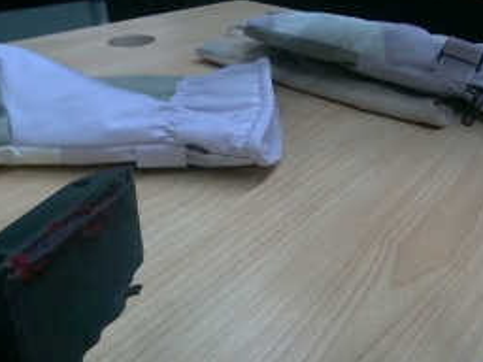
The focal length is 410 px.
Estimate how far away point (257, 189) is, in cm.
22.4
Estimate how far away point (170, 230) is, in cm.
19.3
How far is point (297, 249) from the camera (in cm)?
18.6
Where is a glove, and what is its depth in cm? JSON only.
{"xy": [449, 68], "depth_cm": 29.1}
